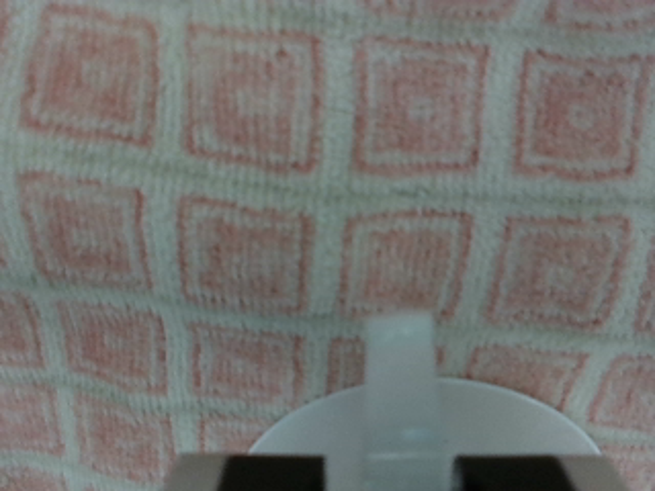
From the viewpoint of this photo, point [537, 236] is 9cm away.
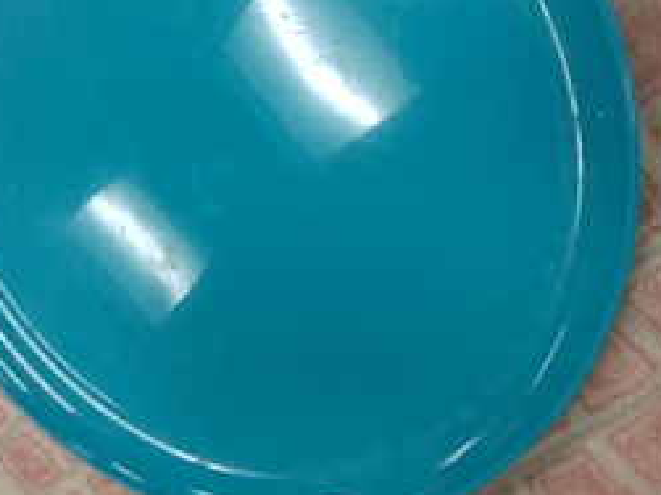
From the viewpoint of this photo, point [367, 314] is 17cm away.
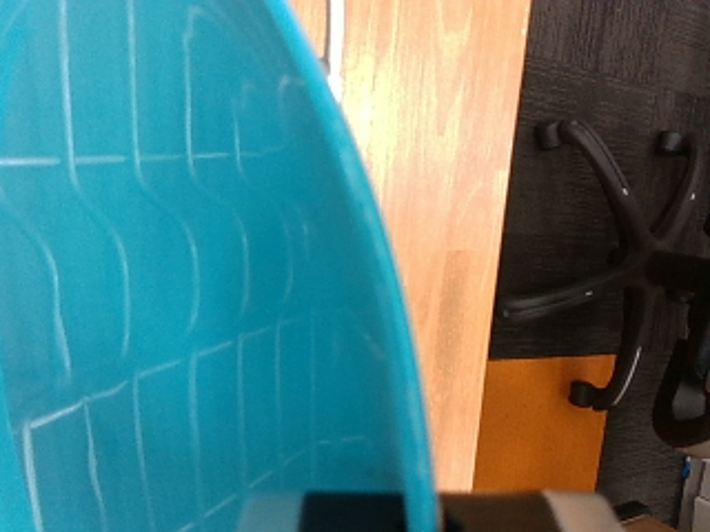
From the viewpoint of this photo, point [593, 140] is 126cm away.
